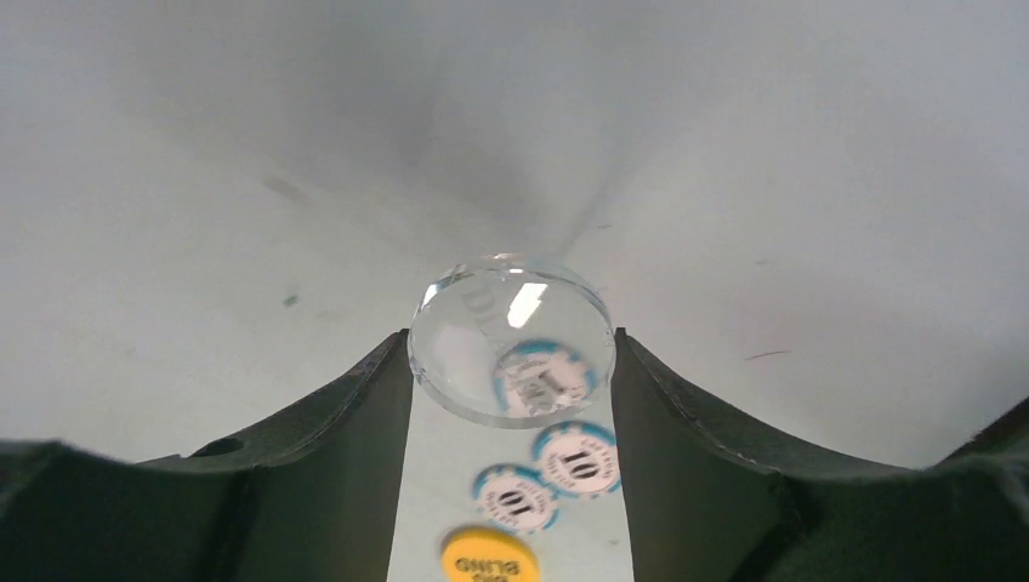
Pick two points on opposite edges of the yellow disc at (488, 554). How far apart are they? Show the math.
Actual size ≈ 4.7 cm
Endpoints: (443, 554), (533, 554)
Size in pixels = 533 - 443 = 90 px
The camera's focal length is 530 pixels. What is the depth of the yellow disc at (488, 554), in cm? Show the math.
Depth = focal length × actual size / size in pixels = 530 × 4.7 / 90 = 27.7 cm
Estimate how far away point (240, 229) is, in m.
0.210
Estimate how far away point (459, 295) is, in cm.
14.3
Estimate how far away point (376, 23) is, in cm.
16.7
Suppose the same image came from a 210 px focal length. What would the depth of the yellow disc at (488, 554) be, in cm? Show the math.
Depth = focal length × actual size / size in pixels = 210 × 4.7 / 90 = 11.0 cm
